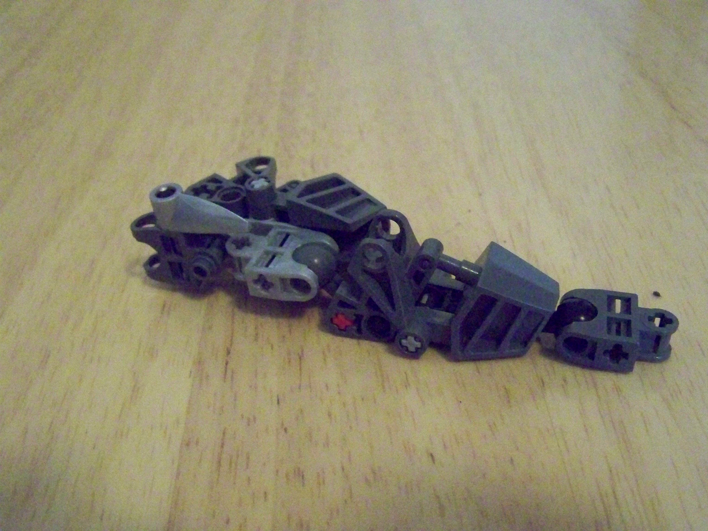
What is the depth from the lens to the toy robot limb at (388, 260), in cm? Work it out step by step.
Opposite edges: (150, 198), (670, 356)
Physical size across the line of sight ≈ 12.7 cm
Size in pixels = √((670 − 150)² + (356 − 198)²) = 543 px
Focal length ≈ 780 px
Distance from the camera = focal length × physical size / size in pixels = 780 × 12.7 / 543 = 18.2 cm
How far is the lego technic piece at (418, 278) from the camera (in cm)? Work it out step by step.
Opposite edges: (150, 198), (671, 354)
Physical size across the line of sight ≈ 12.7 cm
Size in pixels = √((671 − 150)² + (354 − 198)²) = 544 px
Distance from the camera = focal length × physical size / size in pixels = 780 × 12.7 / 544 = 18.2 cm
